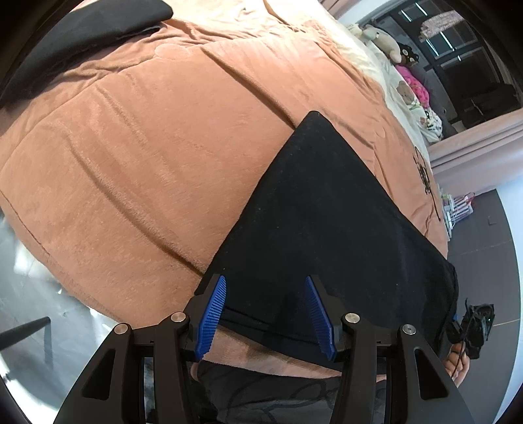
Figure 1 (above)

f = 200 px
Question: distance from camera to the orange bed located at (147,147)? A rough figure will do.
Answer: Estimated at 5 in.

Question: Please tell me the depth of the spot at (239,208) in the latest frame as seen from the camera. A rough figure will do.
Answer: It's about 7 in away.

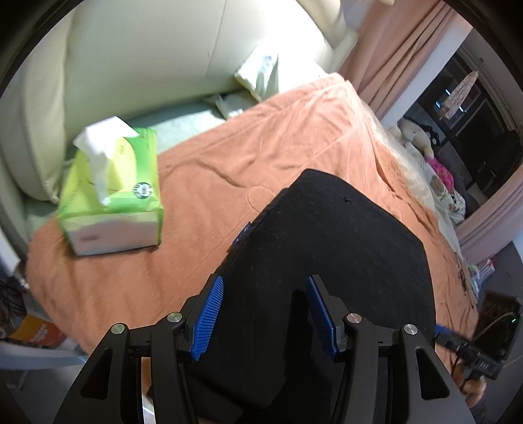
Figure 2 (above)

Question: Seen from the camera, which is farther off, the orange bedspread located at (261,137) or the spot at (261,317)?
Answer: The orange bedspread located at (261,137), I'd say.

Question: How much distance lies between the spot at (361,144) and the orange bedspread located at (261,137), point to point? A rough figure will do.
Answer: Best guess: 11 in.

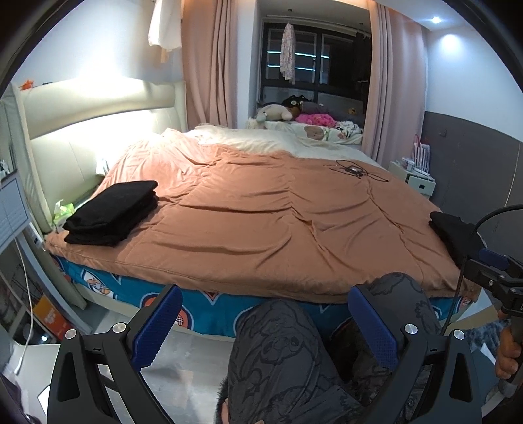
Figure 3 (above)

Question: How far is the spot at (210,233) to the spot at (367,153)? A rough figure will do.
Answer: Estimated: 71 in.

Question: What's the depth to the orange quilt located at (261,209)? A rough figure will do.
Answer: It's 25 in away.

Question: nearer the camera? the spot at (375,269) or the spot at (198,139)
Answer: The spot at (375,269) is closest.

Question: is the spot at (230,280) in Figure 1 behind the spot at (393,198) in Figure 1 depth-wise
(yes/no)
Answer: no

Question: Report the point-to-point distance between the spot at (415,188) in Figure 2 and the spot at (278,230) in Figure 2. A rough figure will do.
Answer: Roughly 40 in in a straight line.

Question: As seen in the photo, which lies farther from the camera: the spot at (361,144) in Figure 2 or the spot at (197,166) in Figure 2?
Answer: The spot at (361,144) in Figure 2 sits farther back.

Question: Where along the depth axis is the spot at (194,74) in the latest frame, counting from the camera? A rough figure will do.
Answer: I'd say 56 in.

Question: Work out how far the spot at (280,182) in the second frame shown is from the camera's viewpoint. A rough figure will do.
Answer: Depth: 12 in.

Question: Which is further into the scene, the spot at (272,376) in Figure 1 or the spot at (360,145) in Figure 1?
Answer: the spot at (360,145) in Figure 1

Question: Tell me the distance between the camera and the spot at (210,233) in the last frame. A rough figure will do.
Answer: Roughly 20 in from the viewpoint.

